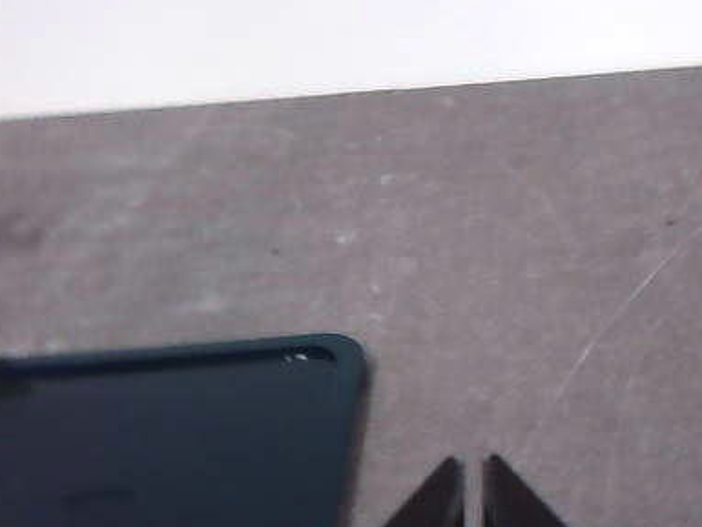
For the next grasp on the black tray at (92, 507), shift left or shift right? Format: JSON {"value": "left"}
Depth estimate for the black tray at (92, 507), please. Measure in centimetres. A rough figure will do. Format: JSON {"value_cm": 30}
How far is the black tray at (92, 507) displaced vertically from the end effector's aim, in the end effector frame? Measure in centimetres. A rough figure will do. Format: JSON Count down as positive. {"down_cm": 11}
